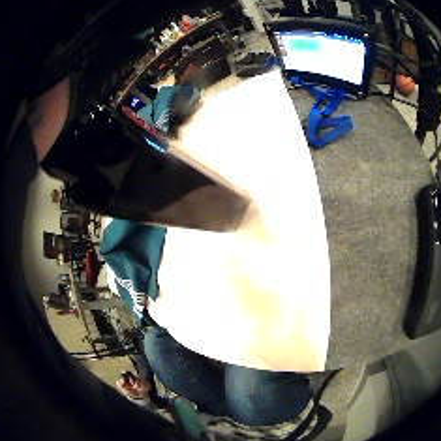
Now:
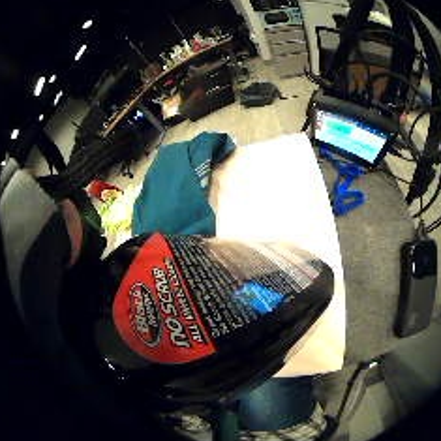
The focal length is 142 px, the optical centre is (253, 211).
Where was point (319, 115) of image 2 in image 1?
[279, 38]
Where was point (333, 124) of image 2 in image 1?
[297, 44]
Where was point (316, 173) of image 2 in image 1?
[283, 97]
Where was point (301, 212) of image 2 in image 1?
[265, 147]
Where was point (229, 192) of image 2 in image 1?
[193, 141]
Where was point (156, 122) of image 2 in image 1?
hidden
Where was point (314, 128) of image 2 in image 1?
[280, 56]
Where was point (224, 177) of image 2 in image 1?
[190, 128]
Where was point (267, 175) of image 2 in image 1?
[231, 116]
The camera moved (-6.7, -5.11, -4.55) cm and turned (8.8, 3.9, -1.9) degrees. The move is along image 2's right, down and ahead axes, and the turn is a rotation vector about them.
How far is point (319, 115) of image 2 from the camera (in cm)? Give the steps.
In image 1: (279, 38)
Lens distortion: too large to triangulate
Estimated depth ~ 17.2 cm
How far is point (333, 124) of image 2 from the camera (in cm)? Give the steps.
In image 1: (297, 44)
Lens distortion: too large to triangulate
Estimated depth ~ 17.2 cm
